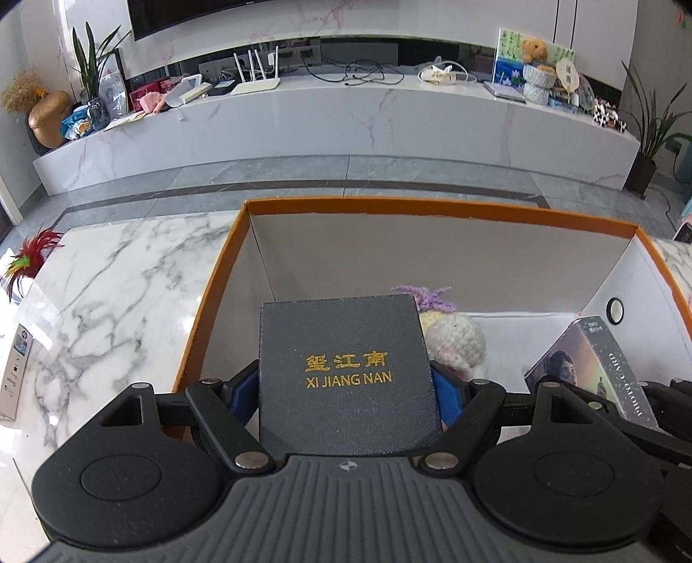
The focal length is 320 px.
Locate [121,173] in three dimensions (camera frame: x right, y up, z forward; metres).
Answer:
(-1.185, 0.609, 1.310)

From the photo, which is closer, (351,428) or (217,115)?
(351,428)

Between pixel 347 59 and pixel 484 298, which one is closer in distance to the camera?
pixel 484 298

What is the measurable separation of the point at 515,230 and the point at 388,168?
108.9 centimetres

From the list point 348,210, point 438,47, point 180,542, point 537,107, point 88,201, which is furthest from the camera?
point 88,201

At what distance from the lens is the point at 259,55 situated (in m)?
1.074

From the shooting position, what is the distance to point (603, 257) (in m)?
0.197

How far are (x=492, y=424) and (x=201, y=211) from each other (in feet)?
3.944

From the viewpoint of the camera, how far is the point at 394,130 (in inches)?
45.39

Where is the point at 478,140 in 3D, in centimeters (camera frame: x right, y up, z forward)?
(53.2, 60.7, 114.2)

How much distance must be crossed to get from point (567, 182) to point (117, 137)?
7.008 feet

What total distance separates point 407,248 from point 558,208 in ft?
3.890

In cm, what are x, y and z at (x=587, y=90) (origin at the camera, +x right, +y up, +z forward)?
(113.8, 94.5, 98.2)

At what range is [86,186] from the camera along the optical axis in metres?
1.358

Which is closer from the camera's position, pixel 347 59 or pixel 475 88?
pixel 475 88

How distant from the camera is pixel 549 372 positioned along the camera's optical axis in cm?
14.1

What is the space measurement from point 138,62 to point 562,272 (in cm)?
187.3

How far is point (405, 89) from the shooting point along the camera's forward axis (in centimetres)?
101.6

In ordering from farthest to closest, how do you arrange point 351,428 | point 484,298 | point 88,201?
point 88,201 → point 484,298 → point 351,428

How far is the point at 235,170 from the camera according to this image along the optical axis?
1.234 metres

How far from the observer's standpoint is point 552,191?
1.115 m

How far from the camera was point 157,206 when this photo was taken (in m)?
1.130

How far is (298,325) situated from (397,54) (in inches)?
58.11
